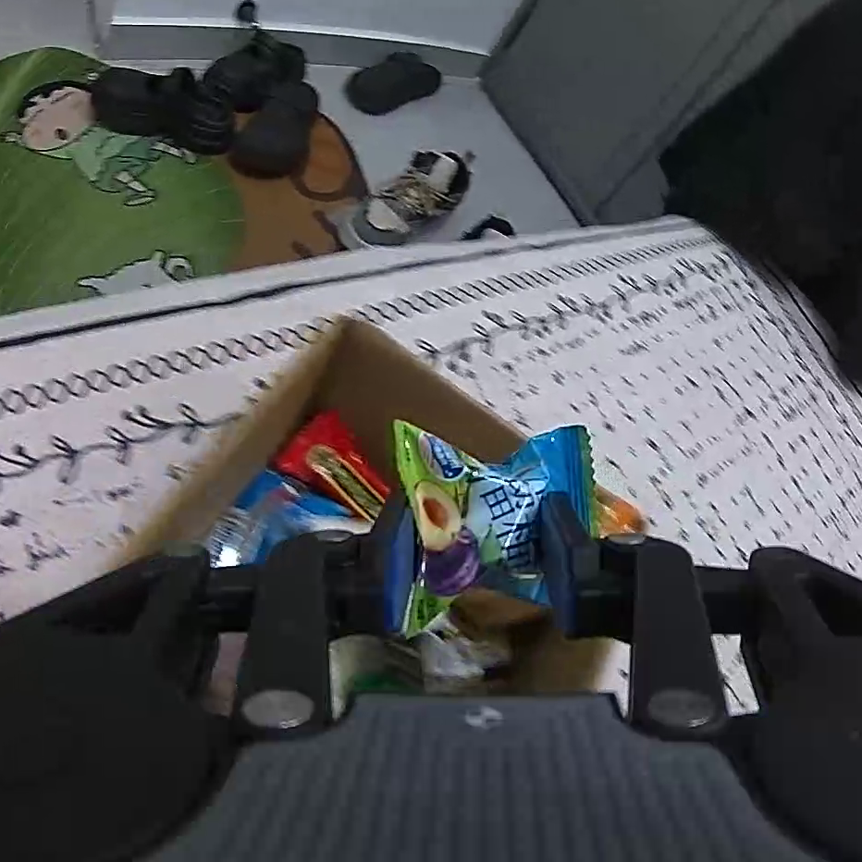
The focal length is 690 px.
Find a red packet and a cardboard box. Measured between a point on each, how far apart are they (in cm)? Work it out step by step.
Red packet: at (326, 459), depth ~ 29.4 cm
Cardboard box: at (356, 371), depth ~ 28.0 cm
Difference in the image plane ~ 4.3 cm
Depth difference = 29.4 - 28.0 = 1.4 cm
Straight-line distance = sqrt(difference in the image plane**2 + depth difference**2) = sqrt(4.3**2 + 1.4**2) = 4.5 cm
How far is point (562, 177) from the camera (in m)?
1.48
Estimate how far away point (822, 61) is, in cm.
60.9
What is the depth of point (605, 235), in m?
0.57
